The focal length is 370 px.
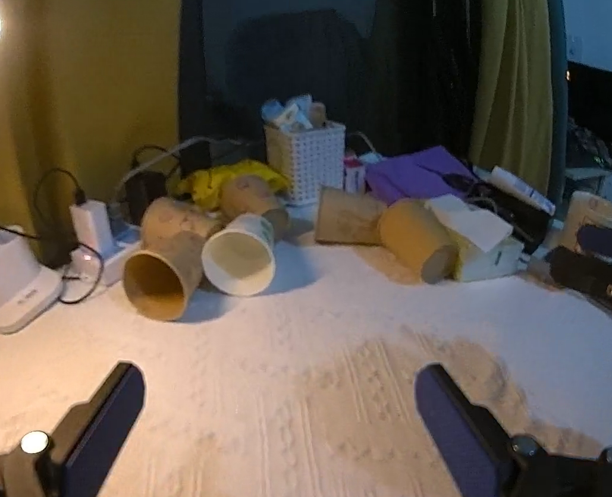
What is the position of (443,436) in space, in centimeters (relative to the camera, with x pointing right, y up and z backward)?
(4.1, -5.3, -8.9)

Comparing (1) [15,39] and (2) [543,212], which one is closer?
(1) [15,39]

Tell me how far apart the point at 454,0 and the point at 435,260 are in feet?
3.14

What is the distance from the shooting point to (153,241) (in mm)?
388

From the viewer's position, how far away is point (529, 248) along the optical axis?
0.43 meters

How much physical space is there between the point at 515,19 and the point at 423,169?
72.6 cm

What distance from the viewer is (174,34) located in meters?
0.38

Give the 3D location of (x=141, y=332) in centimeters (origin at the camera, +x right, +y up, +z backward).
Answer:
(-15.0, -7.6, -30.3)

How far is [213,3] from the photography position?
46.4 centimetres

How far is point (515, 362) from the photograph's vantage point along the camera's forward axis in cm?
27.5

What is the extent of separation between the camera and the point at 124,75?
36.0 centimetres

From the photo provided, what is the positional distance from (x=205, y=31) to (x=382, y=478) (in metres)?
0.59

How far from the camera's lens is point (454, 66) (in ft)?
3.06

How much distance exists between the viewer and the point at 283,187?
0.54 m

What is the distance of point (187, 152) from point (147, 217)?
0.17 meters

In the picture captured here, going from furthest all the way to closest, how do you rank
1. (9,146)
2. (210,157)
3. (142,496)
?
(210,157), (9,146), (142,496)

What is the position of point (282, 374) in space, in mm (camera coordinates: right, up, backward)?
(-17, -98, -272)

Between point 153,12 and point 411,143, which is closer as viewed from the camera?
point 153,12

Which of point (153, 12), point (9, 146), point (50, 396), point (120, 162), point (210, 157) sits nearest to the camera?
point (50, 396)

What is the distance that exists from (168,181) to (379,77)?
0.77 m

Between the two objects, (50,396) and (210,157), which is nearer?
(50,396)

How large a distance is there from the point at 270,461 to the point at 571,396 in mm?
257

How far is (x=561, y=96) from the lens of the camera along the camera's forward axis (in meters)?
0.86
